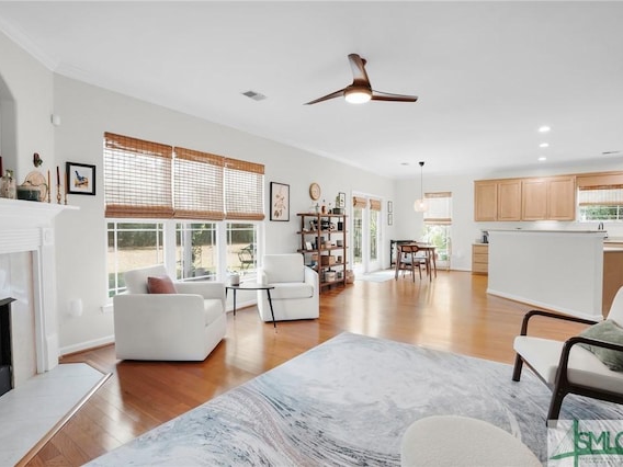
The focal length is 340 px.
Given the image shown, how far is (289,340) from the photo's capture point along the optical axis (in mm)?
3707

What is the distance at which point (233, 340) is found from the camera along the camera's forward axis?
12.2ft

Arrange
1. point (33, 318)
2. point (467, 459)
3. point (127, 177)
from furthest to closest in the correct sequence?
point (127, 177) > point (33, 318) > point (467, 459)

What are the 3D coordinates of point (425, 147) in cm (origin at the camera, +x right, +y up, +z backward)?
(218, 166, -650)

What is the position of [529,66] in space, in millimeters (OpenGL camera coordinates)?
(2038, 1566, -3168)

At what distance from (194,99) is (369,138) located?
9.99ft

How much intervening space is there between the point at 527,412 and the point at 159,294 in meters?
3.10

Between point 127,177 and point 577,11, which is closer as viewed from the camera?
point 577,11

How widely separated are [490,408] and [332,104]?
3.54 meters

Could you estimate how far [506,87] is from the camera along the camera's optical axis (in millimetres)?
3653

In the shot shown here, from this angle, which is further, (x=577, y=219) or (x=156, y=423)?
(x=577, y=219)

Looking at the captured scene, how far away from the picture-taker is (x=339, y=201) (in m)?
7.47

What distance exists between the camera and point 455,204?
9.41 metres

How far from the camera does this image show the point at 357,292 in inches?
251

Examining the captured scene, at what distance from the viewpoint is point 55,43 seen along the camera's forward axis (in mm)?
2790

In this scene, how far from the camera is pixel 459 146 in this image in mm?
6417

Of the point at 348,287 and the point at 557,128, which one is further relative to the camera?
the point at 348,287

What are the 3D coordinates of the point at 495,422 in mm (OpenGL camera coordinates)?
(1179, -1214, -2170)

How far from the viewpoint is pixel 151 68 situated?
126 inches

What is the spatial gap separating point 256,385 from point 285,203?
147 inches

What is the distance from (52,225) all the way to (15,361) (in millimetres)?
1173

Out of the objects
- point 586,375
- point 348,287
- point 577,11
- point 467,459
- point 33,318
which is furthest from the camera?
point 348,287

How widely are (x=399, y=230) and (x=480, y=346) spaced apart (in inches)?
277
